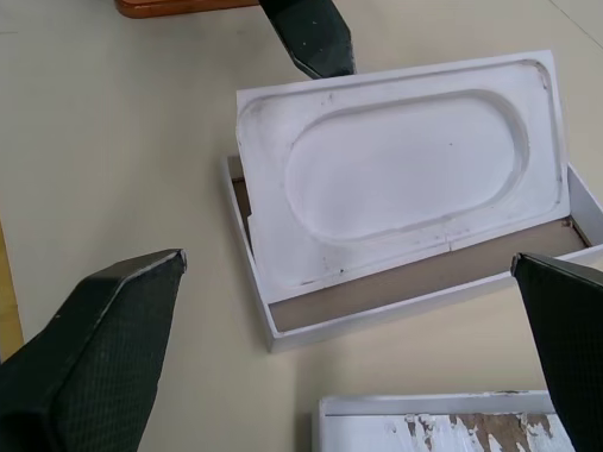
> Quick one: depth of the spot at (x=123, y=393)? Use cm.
7.0 cm.
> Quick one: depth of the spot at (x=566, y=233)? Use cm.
23.7 cm.
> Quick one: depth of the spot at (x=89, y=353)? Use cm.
6.1 cm.
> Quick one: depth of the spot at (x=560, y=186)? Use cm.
23.8 cm.
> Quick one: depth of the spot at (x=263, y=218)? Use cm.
20.2 cm.
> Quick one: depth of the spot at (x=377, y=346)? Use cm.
20.2 cm.
